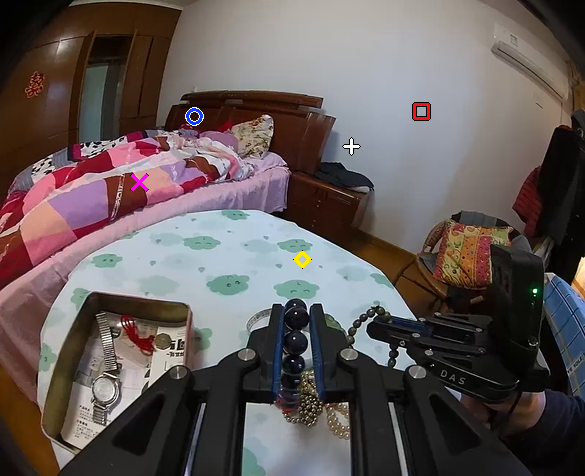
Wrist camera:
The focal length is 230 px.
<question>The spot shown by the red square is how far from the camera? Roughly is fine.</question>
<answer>1.2 m.</answer>
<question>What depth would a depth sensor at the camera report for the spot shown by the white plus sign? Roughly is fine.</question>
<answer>1.6 m.</answer>
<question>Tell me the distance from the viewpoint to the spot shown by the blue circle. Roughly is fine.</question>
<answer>1.9 m.</answer>
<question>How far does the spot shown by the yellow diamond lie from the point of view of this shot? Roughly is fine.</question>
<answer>0.4 m.</answer>
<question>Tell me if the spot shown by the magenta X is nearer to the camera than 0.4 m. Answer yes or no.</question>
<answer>No.</answer>
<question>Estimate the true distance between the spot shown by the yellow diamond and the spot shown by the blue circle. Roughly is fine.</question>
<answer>2.3 m.</answer>
